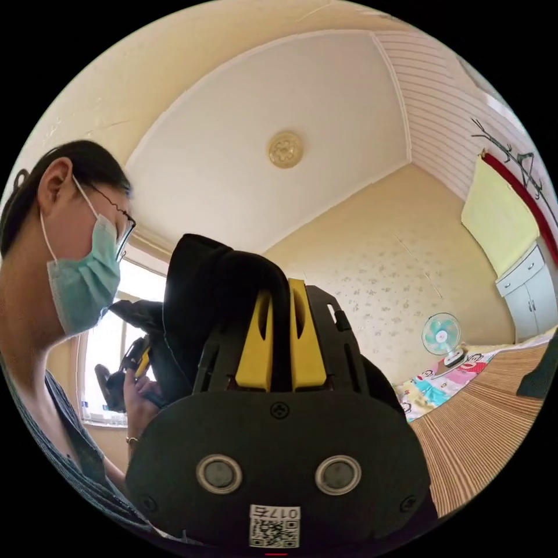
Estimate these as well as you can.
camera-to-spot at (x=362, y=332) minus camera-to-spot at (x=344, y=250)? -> Roughly -0.37 meters.
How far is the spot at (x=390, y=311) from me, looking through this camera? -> Approximately 1.56 meters.
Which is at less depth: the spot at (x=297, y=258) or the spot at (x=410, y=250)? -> It looks like the spot at (x=410, y=250) is nearer.
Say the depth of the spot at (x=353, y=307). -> About 1.82 meters.
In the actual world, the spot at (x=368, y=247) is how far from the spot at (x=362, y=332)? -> roughly 1.04 meters
